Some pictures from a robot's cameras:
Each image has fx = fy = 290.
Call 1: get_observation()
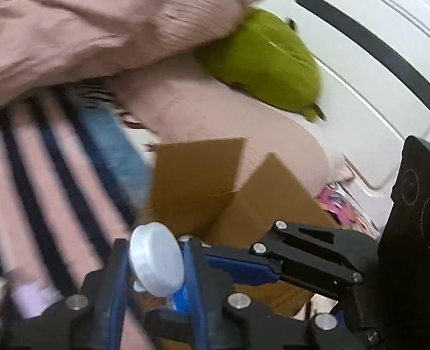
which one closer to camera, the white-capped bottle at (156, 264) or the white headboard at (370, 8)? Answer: white-capped bottle
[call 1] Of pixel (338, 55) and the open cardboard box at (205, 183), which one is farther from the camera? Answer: pixel (338, 55)
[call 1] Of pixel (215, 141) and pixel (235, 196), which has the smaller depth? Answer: pixel (215, 141)
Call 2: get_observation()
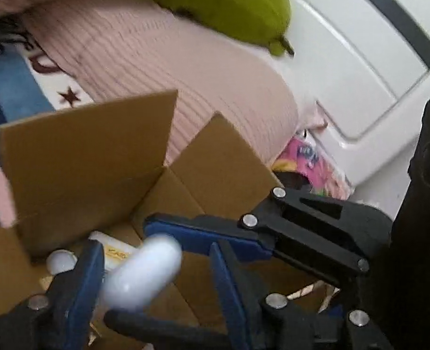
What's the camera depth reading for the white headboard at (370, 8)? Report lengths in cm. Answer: 49.4
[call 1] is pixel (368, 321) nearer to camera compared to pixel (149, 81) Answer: Yes.
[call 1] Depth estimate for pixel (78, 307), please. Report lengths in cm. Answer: 7.2
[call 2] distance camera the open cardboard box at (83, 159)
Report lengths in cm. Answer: 16.8
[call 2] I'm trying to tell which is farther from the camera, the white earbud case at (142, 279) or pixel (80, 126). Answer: pixel (80, 126)
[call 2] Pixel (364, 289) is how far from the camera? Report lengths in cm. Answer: 10.8
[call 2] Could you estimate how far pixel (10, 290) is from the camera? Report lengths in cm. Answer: 10.2
